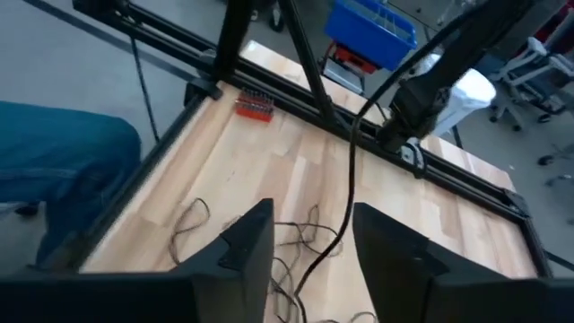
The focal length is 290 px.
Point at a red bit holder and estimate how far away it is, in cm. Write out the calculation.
Location: (254, 103)
Endpoints: (236, 100), (272, 109)
Span in the image = sqrt((272 - 236)^2 + (109 - 100)^2) = 37 px
True span ≈ 6.7 cm
Depth = focal length * true span / span in the image = 290 * 6.7 / 37 = 52.5 cm
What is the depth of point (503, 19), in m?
0.397
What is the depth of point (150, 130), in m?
1.303
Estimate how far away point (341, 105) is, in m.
0.654
